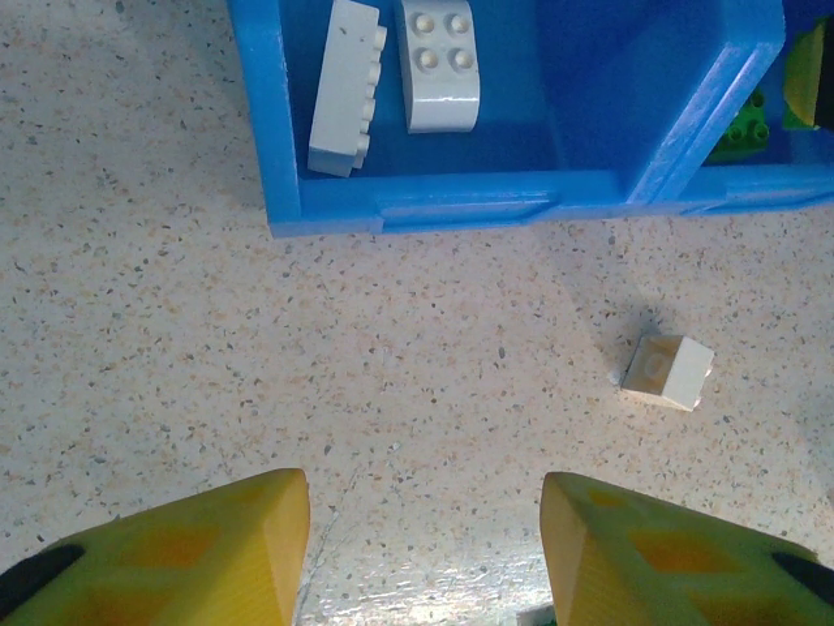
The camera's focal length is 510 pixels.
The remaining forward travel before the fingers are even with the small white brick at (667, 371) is 13.4 centimetres.
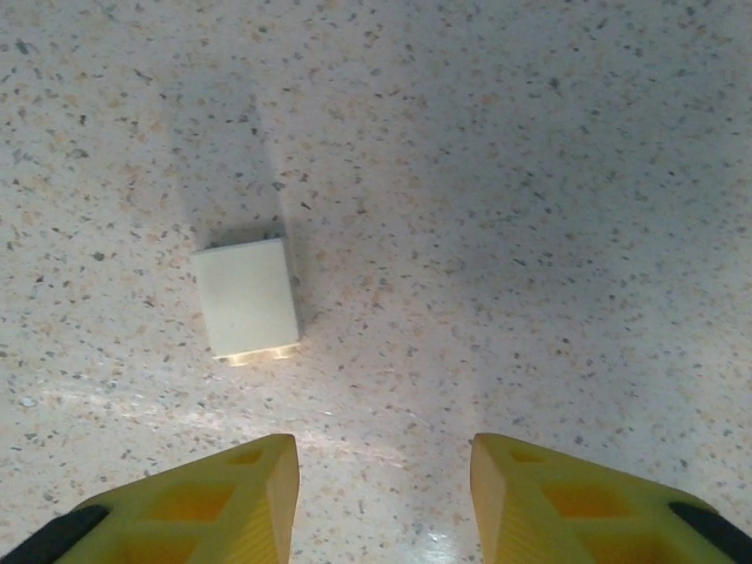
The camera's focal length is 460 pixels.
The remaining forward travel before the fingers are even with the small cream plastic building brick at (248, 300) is 7.2 centimetres.
